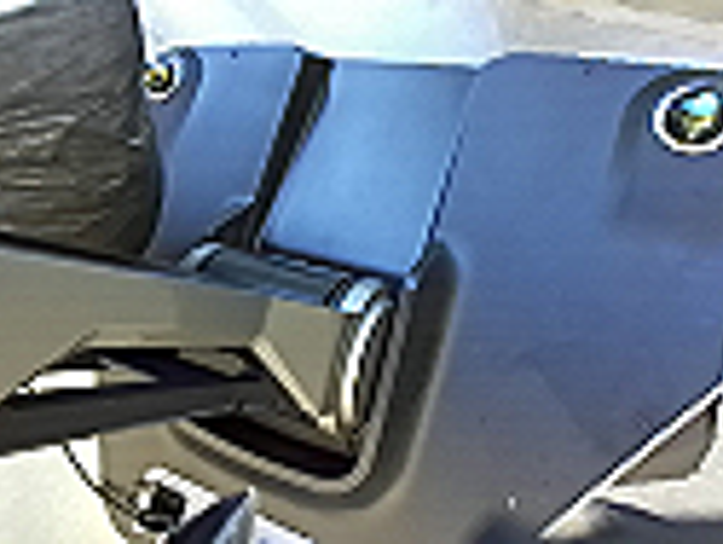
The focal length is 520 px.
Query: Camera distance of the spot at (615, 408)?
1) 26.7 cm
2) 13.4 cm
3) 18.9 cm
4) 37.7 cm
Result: 4)
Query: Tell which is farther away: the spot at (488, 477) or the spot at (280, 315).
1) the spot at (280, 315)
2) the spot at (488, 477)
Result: 2)
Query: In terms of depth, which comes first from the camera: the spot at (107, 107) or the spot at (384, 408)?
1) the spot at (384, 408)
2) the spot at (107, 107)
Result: 2)
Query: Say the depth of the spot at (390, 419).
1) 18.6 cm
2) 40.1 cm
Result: 2)
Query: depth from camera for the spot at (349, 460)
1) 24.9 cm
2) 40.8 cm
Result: 2)
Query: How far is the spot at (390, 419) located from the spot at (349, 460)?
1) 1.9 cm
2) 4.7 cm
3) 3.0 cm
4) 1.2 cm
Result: 2)
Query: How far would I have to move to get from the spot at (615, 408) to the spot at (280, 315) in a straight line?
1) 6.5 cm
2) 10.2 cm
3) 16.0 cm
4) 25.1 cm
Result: 4)
